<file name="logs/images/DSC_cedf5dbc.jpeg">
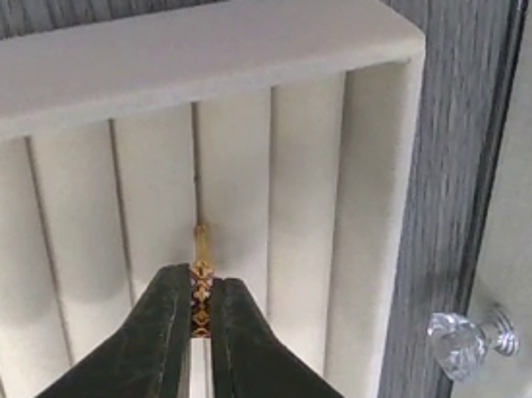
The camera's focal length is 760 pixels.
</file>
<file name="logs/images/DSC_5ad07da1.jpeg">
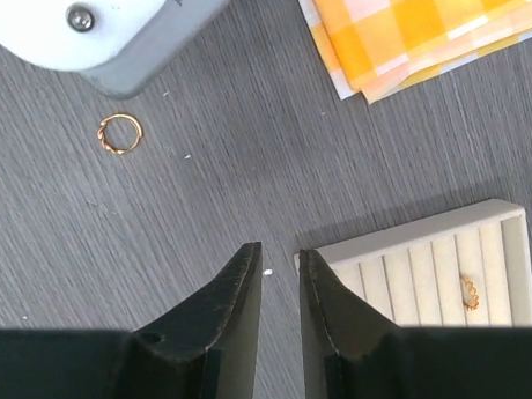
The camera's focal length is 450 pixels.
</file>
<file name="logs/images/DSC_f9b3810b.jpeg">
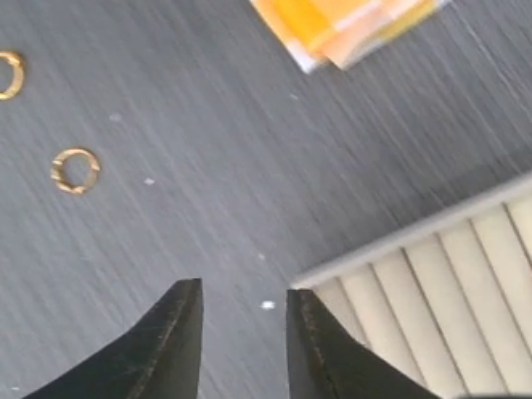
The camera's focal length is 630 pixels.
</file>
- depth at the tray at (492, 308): 26.4 centimetres
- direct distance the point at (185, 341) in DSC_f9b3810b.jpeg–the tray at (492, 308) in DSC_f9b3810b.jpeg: 18.7 centimetres
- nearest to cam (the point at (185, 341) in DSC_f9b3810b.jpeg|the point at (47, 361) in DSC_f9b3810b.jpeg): the point at (185, 341) in DSC_f9b3810b.jpeg
